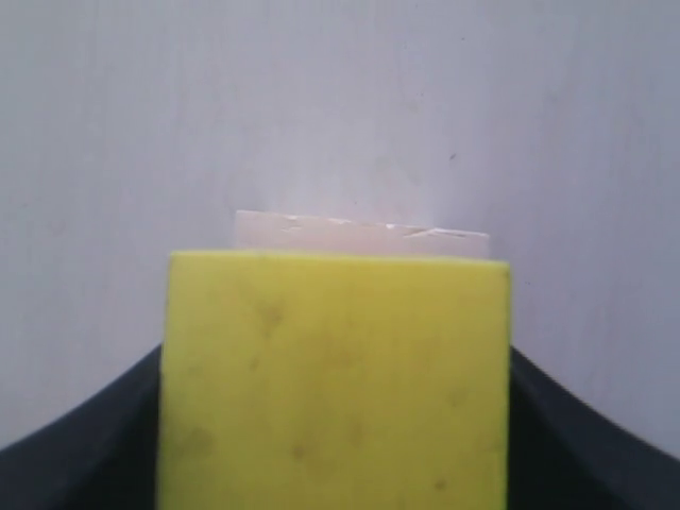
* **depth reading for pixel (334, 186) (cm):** 23.9
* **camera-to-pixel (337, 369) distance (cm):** 8.1
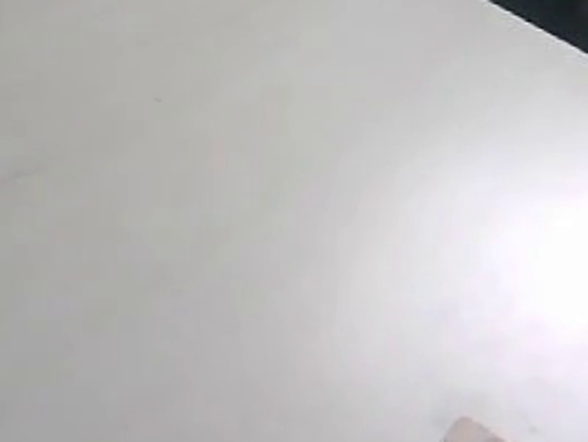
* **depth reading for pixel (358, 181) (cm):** 64.5
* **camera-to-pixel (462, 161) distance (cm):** 69.7
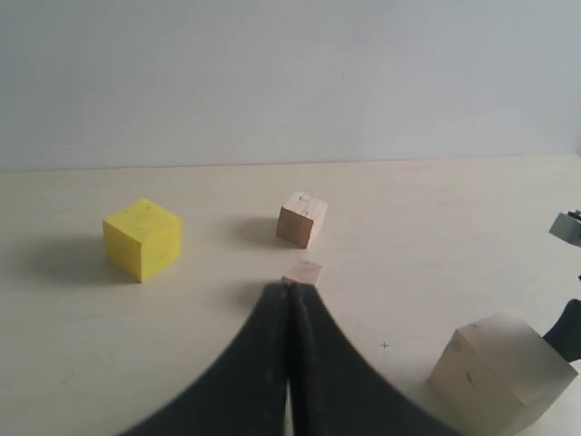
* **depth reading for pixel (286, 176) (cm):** 73.9
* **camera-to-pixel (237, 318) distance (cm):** 48.6
